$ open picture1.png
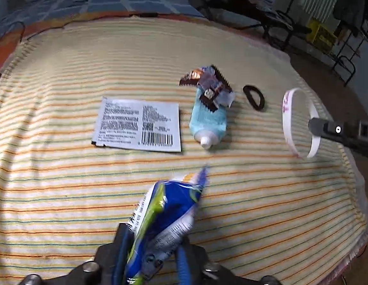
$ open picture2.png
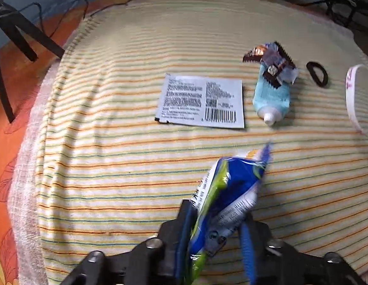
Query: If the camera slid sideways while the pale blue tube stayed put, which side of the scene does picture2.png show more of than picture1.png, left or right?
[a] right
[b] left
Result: [b]
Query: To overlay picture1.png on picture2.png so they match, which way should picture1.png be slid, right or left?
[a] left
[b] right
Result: [b]
